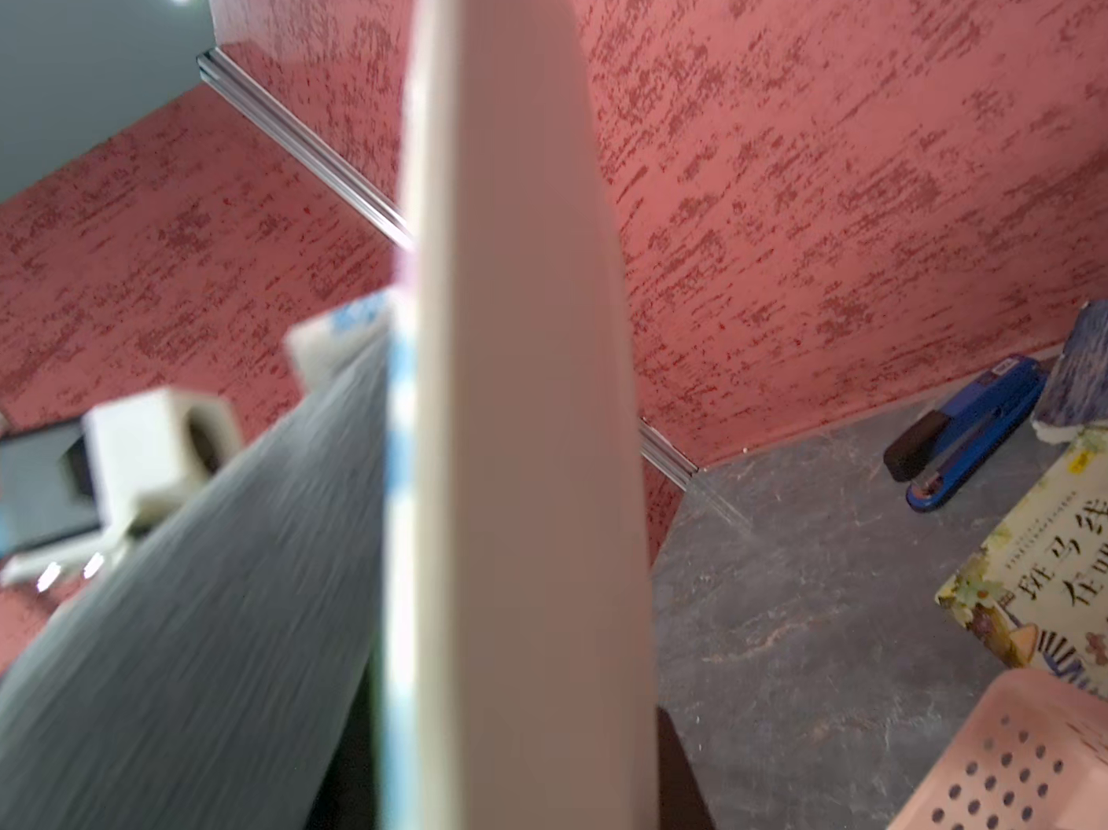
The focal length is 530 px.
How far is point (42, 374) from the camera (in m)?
0.608
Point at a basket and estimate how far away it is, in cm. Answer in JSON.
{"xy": [1047, 769], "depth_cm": 28.8}
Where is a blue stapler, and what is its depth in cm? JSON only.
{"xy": [958, 435], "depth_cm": 47.0}
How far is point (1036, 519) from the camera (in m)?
0.397
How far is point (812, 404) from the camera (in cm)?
72.4
